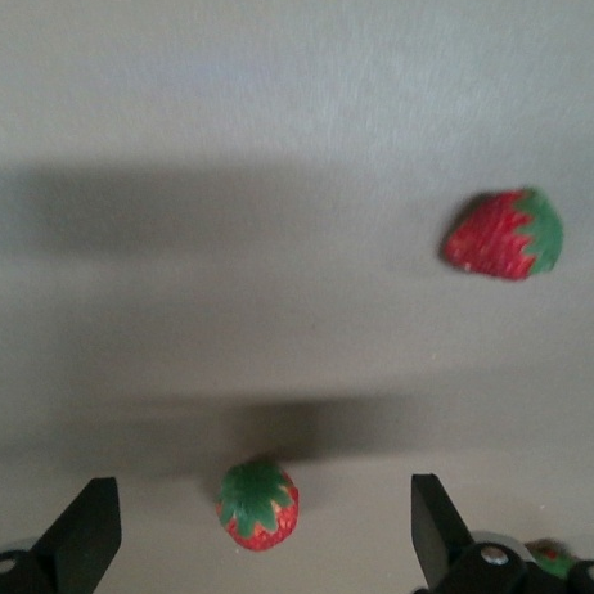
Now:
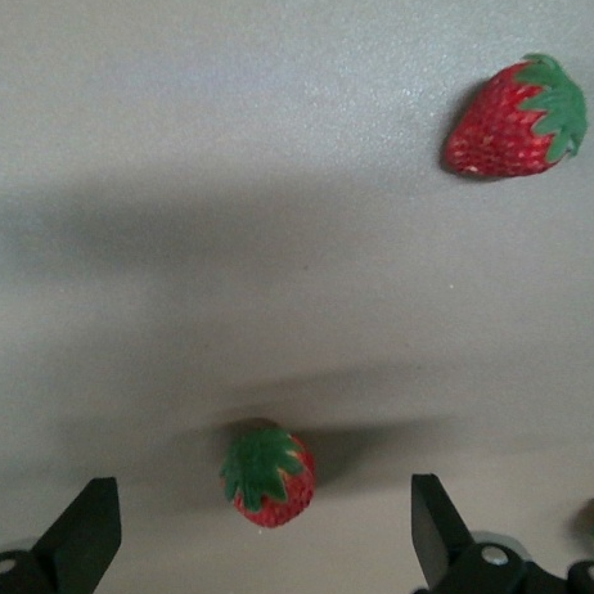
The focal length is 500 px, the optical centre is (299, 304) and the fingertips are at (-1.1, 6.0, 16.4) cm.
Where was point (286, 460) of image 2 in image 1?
[277, 494]
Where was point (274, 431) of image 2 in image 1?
[269, 467]
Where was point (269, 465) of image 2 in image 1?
[262, 497]
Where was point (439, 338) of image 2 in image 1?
[416, 398]
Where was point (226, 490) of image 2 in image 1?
[221, 515]
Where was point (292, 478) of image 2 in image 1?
[281, 510]
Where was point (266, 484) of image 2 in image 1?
[259, 513]
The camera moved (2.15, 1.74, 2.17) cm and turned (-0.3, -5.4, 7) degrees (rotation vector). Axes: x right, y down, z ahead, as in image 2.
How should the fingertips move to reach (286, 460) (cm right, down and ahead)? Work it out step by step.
In image 1: (277, 494)
Lens distortion: small
Without the rotation = (277, 494) rotated by (0.3, 5.4, -7) degrees = (347, 490)
Shift in x = 347 - 286 = 61 px
Pixels from centre = 347 - 299 = 48 px
Depth = (focal length * move right - pixels from centre * move ahead) / shift = (500 * 2.15 - 48 * 2.17) / 61 = (1075 - 104.16) / 61 = 970.84 / 61 = 15.9 cm
Right of the camera = (x - centre x) * depth / focal length = (286 - 299) * 15.9 / 500 = -0.4 cm
Down from the camera = (y - centre y) * depth / focal length = (460 - 304) * 15.9 / 500 = 5.0 cm
Offset = (right, down, depth) - fingertips = (-0.4, 5.0, 15.9) - (-1.1, 6.0, 16.4) = (0.7, -1.0, -0.5) cm
Between the fingers? yes
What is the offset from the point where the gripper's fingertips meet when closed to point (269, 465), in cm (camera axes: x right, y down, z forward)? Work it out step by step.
In image 1: (262, 497)
Lens distortion: small
Without the rotation = (262, 497) rotated by (0.3, 5.4, -7) degrees = (333, 494)
Shift in x = 333 - 269 = 64 px
Pixels from centre = 333 - 299 = 34 px
Depth = (focal length * move right - pixels from centre * move ahead) / shift = (500 * 2.15 - 34 * 2.17) / 64 = (1075 - 73.78) / 64 = 1001.22 / 64 = 15.6 cm
Right of the camera = (x - centre x) * depth / focal length = (269 - 299) * 15.6 / 500 = -0.9 cm
Down from the camera = (y - centre y) * depth / focal length = (465 - 304) * 15.6 / 500 = 5.0 cm
Offset = (right, down, depth) - fingertips = (-0.9, 5.0, 15.6) - (-1.1, 6.0, 16.4) = (0.2, -1.0, -0.8) cm
Between the fingers? yes
